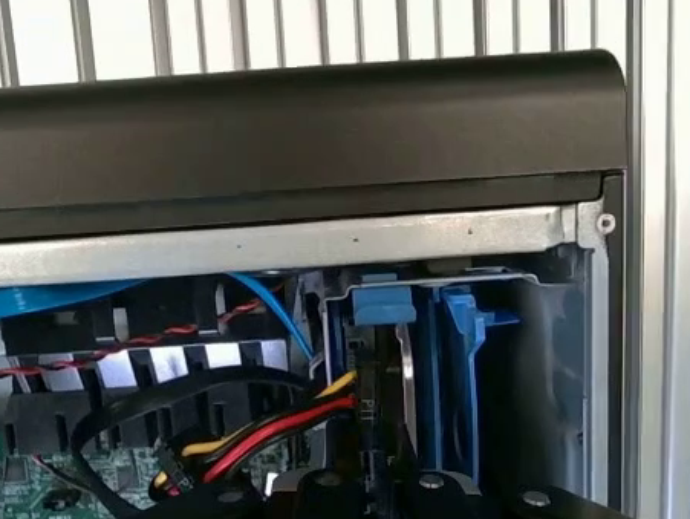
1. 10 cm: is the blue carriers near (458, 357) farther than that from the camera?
Yep
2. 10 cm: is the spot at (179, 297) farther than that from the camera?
Yep
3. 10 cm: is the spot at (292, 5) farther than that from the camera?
Yep
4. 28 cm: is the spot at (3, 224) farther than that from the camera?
Nope
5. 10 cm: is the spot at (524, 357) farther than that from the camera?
Yep
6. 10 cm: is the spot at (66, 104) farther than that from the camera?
Yep
